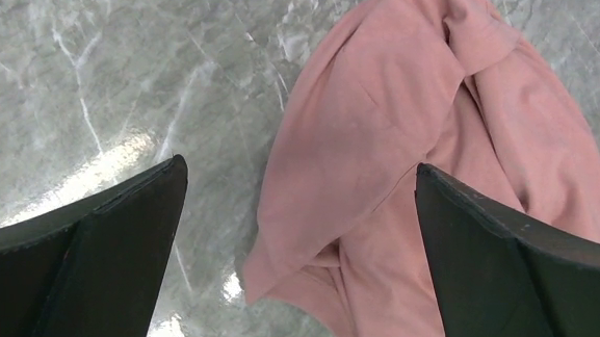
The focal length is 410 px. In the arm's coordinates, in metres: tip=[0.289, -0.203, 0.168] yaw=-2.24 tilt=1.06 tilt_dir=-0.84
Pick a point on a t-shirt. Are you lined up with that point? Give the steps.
T-shirt: pixel (421, 139)
Where the gripper would land, going straight down: (247, 176)
Error right in the picture ~ 0.103 m
Error up in the picture ~ 0.024 m
Picture right, in the arm's axes = (cos(yaw), sin(yaw)) = (cos(-2.24), sin(-2.24)) = (-0.620, -0.784)
Picture up, in the arm's axes = (-sin(yaw), cos(yaw)) = (0.784, -0.620)
Move = error right * picture right + error up * picture up = 0.103 * (-0.620, -0.784) + 0.024 * (0.784, -0.620) = (-0.045, -0.096) m
Target = tip + move = (0.289, -0.203) + (-0.045, -0.096) = (0.244, -0.299) m
Length of the move = sqrt((-0.045)**2 + (-0.096)**2) = 0.106 m
Lined up (within 0.02 m)? 0.106 >= 0.02, so no
